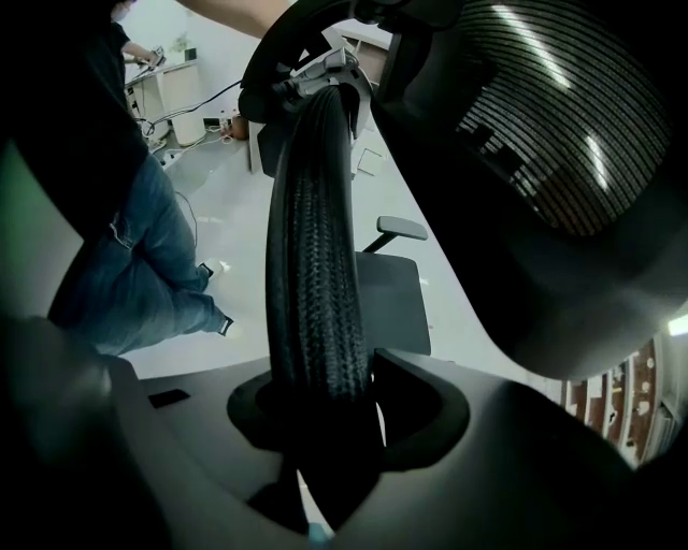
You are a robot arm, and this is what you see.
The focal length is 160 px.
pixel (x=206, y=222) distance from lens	99 centimeters
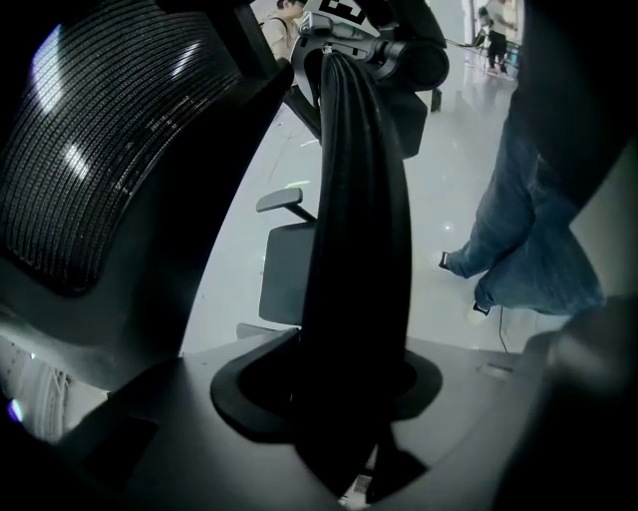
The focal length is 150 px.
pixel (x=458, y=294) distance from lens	73 centimeters
